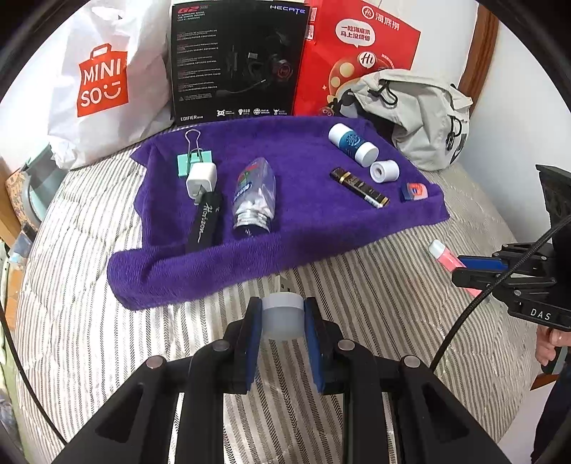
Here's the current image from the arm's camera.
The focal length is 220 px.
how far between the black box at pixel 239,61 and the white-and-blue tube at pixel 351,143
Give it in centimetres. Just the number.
22.0
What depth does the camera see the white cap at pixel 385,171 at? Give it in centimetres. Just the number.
24.9
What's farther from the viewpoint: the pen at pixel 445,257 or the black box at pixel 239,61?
black box
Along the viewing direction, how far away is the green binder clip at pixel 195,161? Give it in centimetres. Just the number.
22.4
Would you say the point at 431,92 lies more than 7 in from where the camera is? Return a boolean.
true
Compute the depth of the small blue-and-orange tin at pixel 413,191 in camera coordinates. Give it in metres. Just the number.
0.233
